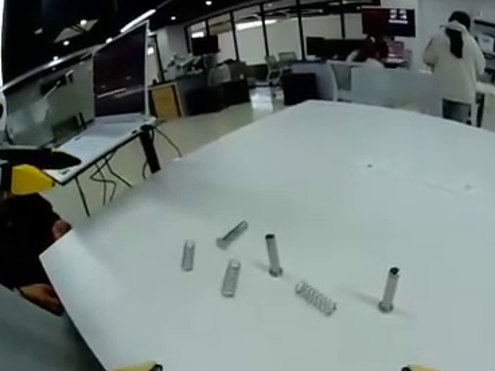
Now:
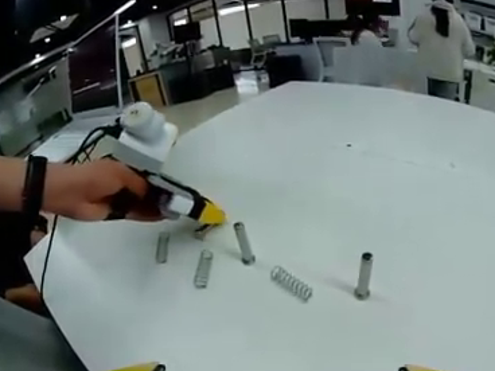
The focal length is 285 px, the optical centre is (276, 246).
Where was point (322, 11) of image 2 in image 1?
[338, 30]
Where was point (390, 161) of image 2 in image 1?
[408, 182]
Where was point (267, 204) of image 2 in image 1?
[290, 219]
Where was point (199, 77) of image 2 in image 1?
[215, 90]
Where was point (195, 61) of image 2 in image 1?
[212, 74]
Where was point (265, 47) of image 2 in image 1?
[281, 64]
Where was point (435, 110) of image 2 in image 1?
[449, 133]
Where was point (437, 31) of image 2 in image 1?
[452, 53]
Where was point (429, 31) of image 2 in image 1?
[444, 53]
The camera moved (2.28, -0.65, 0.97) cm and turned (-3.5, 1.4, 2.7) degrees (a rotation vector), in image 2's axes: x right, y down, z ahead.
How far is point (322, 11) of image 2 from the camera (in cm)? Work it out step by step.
Same point in image 1: (338, 30)
Lens distortion: too large to triangulate
Estimated depth ~ 384.1 cm
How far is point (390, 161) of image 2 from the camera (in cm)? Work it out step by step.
Same point in image 1: (408, 182)
Lens distortion: too large to triangulate
Estimated depth ~ 48.8 cm
